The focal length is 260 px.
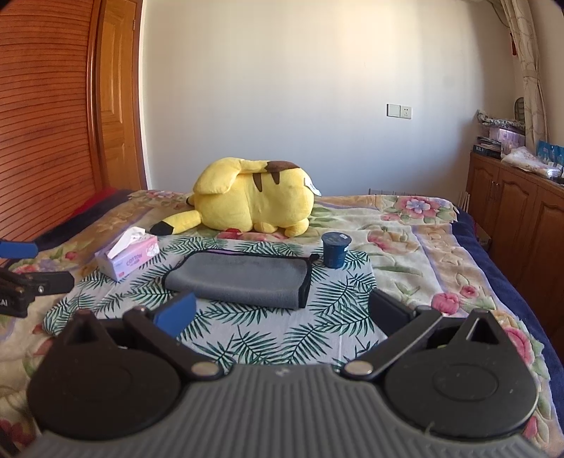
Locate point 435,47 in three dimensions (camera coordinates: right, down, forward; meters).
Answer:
(1.016, -1.234, 1.202)

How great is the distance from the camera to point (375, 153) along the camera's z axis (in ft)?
5.30

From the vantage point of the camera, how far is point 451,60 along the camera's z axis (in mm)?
1208

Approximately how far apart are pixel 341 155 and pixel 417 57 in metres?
0.91

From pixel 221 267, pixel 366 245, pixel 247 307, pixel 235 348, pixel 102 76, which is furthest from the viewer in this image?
pixel 102 76

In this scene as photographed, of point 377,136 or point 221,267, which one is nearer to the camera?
point 221,267

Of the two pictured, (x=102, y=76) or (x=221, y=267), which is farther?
(x=102, y=76)

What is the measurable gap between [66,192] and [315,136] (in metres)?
1.47

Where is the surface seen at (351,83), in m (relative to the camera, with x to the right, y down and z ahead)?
(0.437, -0.957, 1.453)

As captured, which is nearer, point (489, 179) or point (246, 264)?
point (246, 264)

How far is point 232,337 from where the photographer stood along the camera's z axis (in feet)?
1.29

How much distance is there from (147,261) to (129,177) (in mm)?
1497

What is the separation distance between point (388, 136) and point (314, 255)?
130.0 cm

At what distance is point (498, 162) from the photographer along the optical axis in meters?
1.11

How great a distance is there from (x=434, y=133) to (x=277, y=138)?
1.08m

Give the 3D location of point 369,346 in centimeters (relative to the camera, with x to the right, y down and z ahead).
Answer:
(13.6, 18.5, 37.5)

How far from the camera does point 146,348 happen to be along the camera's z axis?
6.8cm

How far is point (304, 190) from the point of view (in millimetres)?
758

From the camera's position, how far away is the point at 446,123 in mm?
1408

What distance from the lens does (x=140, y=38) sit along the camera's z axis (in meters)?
1.42

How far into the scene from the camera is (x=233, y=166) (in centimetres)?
77.3

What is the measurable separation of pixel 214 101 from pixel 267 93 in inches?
15.14

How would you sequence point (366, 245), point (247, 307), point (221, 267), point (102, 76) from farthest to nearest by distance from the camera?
point (102, 76), point (366, 245), point (221, 267), point (247, 307)
